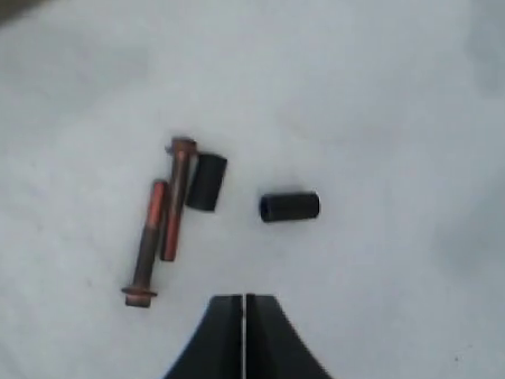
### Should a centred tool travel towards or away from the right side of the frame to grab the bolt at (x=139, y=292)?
away from

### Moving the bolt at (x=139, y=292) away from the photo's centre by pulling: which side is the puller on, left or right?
left

